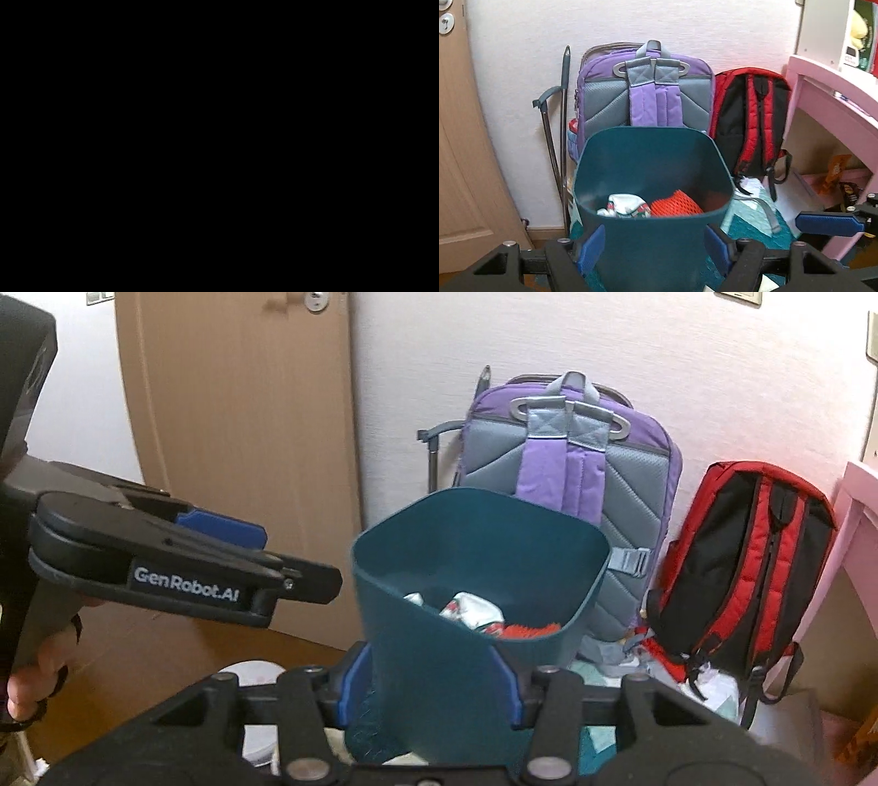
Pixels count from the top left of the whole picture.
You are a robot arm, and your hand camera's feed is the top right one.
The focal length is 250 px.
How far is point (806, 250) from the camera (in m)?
0.08
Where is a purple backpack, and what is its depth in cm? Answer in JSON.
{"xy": [648, 96], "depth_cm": 47.6}
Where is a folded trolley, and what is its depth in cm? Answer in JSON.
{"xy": [563, 134], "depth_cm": 66.8}
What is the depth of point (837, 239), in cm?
50.7
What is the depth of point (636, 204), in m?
0.53
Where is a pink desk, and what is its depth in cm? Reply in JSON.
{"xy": [857, 113], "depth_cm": 45.2}
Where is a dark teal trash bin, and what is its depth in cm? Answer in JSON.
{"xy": [654, 246], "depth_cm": 32.5}
